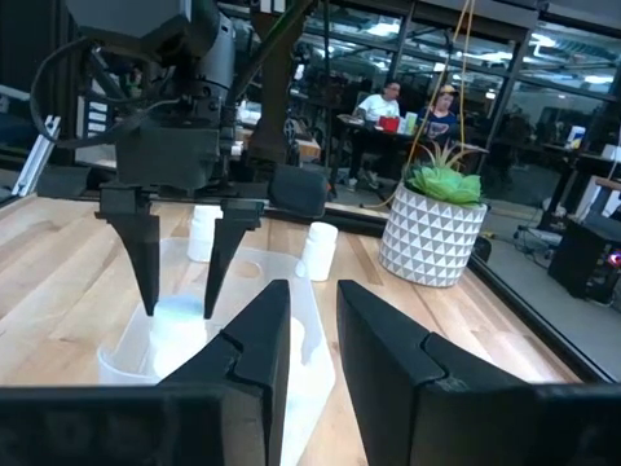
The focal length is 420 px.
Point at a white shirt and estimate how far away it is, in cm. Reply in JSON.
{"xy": [378, 108], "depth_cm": 350.1}
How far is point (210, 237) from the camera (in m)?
0.541
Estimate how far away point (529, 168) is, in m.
3.934
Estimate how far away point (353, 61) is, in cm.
381.2
